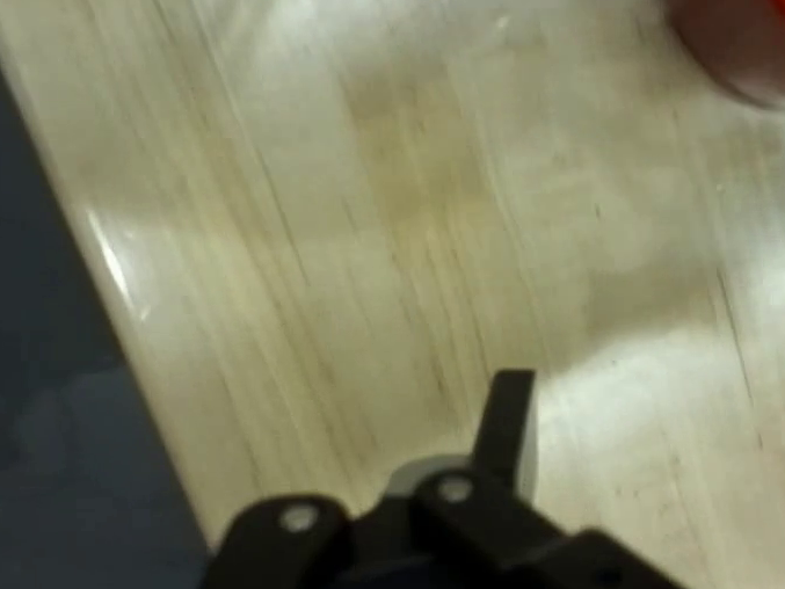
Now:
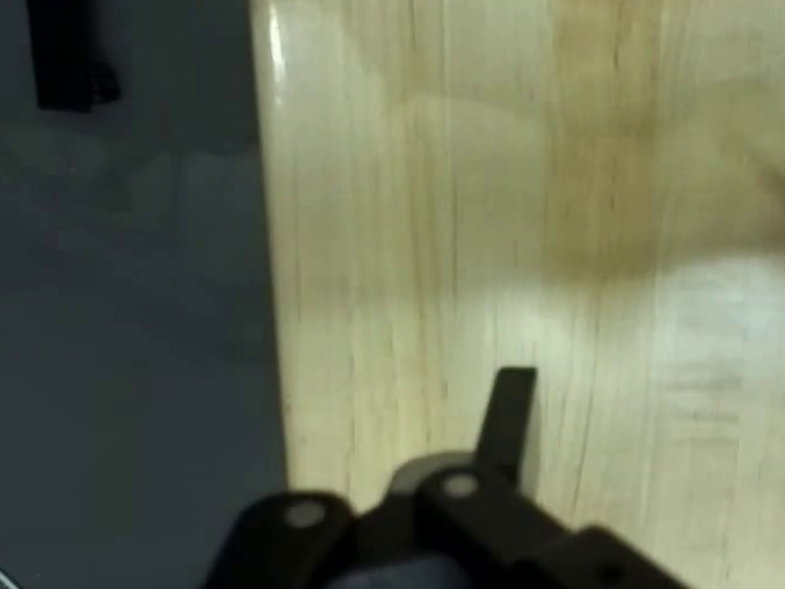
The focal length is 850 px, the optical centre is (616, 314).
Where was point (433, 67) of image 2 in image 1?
[197, 50]
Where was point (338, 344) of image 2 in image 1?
[201, 366]
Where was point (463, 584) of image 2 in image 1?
on the gripper
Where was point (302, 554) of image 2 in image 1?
on the gripper
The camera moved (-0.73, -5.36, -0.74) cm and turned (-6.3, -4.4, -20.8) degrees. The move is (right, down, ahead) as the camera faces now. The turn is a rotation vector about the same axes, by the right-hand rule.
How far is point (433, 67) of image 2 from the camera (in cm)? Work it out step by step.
In image 1: (197, 50)
Lens distortion: small
Corrected for the turn = (197, 50) rotated by (6.3, 4.4, 20.8) degrees = (394, -170)
Parallax in y = -170 − 67 = -237 px
Pixels from centre = -170 − 314 = -484 px
Depth = (focal length × move down − pixels from centre × move ahead) ÷ parallax = (850 × (-5.36) − (-484) × (-0.74)) ÷ (-237) = (-4556 − 358.16) ÷ (-237) = -4914.16 ÷ (-237) = 20.7 cm
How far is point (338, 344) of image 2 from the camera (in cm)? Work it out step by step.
In image 1: (201, 366)
Lens distortion: small
Corrected for the turn = (201, 366) rotated by (6.3, 4.4, 20.8) degrees = (299, 139)
Parallax in y = 139 − 344 = -205 px
Pixels from centre = 139 − 314 = -175 px
Depth = (focal length × move down − pixels from centre × move ahead) ÷ parallax = (850 × (-5.36) − (-175) × (-0.74)) ÷ (-205) = (-4556 − 129.5) ÷ (-205) = -4685.5 ÷ (-205) = 22.9 cm
